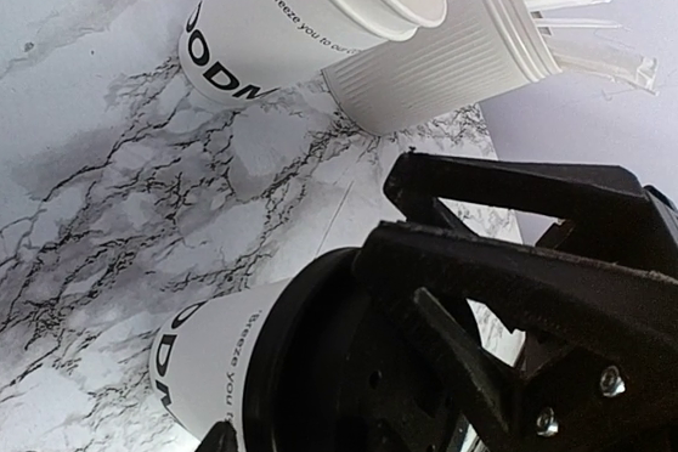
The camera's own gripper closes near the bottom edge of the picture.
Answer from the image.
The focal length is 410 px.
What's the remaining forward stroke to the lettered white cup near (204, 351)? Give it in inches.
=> 1.2 in from the fingertips.
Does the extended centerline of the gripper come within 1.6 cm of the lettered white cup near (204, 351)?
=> no
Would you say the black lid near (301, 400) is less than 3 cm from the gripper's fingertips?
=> yes
